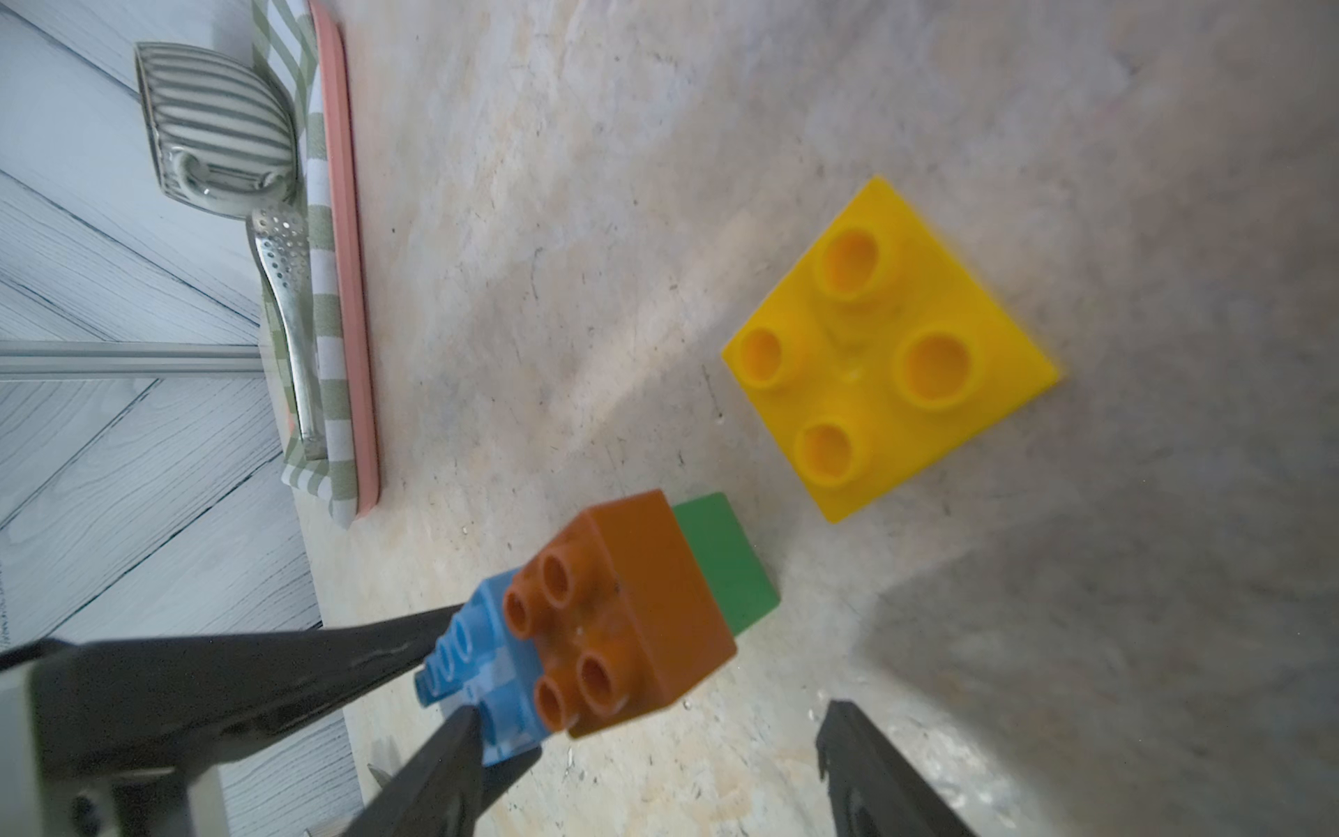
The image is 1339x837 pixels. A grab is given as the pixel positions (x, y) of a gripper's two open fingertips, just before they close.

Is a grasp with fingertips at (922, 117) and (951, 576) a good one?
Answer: Yes

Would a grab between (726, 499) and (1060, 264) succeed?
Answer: No

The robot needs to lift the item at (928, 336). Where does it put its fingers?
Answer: [[750, 284], [1170, 480]]

